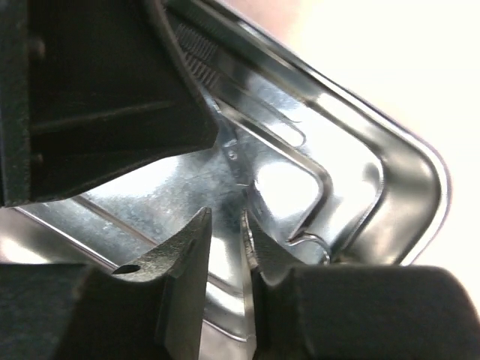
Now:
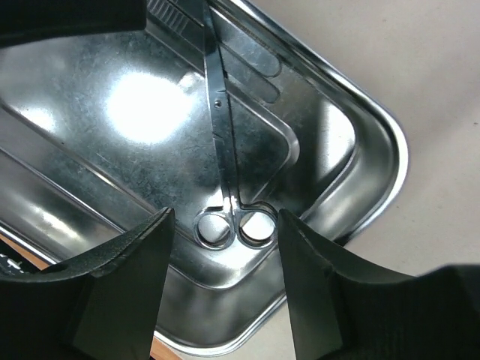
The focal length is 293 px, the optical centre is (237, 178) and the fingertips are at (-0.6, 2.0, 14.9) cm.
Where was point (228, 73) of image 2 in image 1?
[259, 121]
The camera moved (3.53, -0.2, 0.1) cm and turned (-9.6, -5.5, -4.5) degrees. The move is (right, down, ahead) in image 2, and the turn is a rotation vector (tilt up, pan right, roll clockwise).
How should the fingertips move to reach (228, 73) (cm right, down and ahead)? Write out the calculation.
In image 1: (259, 121)
Lens distortion: small
Corrected for the turn = (259, 121) rotated by (9.6, 5.5, 4.5) degrees = (296, 70)
Shift in x = 296 − 228 = 68 px
Pixels from centre = 296 − 237 = 59 px
Depth = (focal length × move right − pixels from centre × move ahead) ÷ shift = (293 × 3.53 − 59 × 0.1) ÷ 68 = (1034.29 − 5.9) ÷ 68 = 1028.39 ÷ 68 = 15.1 cm
Right of the camera = (x − centre x) × depth ÷ focal length = (228 − 237) × 15.1 ÷ 293 = -0.5 cm
Down from the camera = (y − centre y) × depth ÷ focal length = (73 − 178) × 15.1 ÷ 293 = -5.4 cm
Offset = (right, down, depth) − fingertips = (-0.5, -5.4, 15.1) − (-0.6, 2.0, 14.9) = (0.1, -7.4, 0.2) cm
Between the fingers? no
